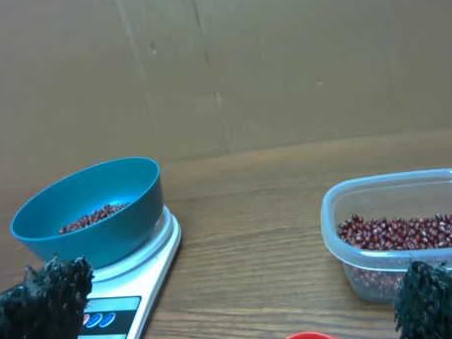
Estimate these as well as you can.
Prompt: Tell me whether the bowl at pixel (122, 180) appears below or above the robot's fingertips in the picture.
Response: above

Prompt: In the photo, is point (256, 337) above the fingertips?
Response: no

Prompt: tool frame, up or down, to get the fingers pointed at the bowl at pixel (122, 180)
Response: down

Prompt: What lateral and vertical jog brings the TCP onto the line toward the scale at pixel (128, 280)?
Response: left 12.9 centimetres, down 19.0 centimetres

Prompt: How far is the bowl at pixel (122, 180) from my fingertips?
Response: 39.5 centimetres

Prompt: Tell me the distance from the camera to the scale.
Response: 34.4 centimetres

